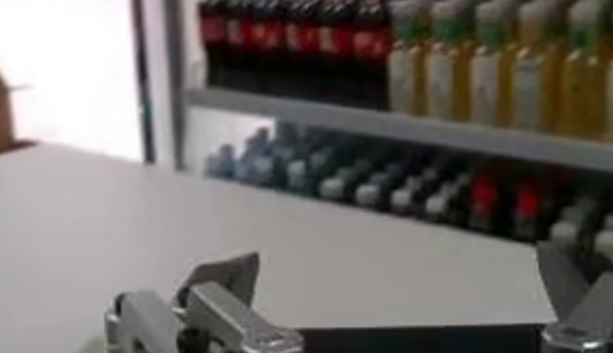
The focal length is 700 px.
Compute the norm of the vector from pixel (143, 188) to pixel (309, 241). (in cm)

Straight line: 16.2 cm.

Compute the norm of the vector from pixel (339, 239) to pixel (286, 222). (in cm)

Straight line: 4.7 cm.

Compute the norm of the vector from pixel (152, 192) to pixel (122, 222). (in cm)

Straight line: 4.7 cm.

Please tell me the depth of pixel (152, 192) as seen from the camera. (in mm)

Somewhere near 566 mm.

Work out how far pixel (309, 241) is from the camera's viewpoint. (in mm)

Pixel (309, 241) sits about 485 mm away.

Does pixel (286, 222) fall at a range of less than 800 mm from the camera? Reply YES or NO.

YES

